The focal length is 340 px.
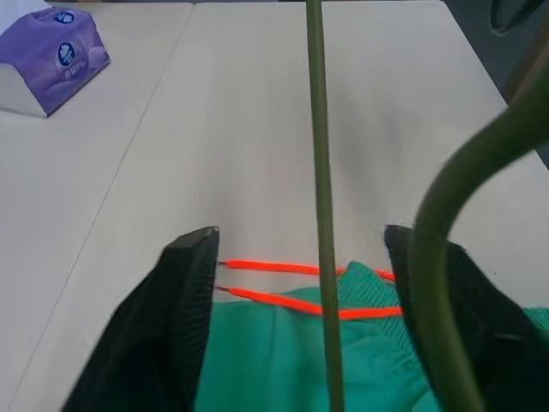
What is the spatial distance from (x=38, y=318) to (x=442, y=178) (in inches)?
9.82

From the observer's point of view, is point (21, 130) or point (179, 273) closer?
point (179, 273)

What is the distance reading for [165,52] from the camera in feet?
1.441

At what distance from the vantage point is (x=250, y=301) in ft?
0.685

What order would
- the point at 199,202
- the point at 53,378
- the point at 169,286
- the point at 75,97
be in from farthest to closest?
1. the point at 75,97
2. the point at 199,202
3. the point at 53,378
4. the point at 169,286

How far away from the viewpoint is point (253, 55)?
1.377ft

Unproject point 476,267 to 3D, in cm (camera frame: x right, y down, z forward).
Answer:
(4.4, 1.3, 7.3)

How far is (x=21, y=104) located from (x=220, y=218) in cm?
27.0

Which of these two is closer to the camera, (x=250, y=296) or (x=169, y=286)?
(x=169, y=286)

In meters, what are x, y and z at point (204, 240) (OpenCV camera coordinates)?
(-0.017, 0.009, 0.087)

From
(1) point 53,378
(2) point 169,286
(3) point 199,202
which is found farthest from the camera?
(3) point 199,202

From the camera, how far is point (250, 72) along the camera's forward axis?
0.395m

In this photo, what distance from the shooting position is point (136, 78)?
40.2 cm

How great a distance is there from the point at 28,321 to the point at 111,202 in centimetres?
10.1

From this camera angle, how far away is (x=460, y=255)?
0.252 feet

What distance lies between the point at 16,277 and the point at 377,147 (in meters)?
0.299

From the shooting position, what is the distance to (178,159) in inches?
12.06

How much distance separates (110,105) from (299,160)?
225 millimetres

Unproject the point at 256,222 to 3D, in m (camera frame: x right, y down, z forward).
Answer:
(-0.012, 0.012, 0.256)

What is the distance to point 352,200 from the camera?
0.265 meters

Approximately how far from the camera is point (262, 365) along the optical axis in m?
0.177

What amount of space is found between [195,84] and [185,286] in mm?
361

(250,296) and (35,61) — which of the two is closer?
(250,296)
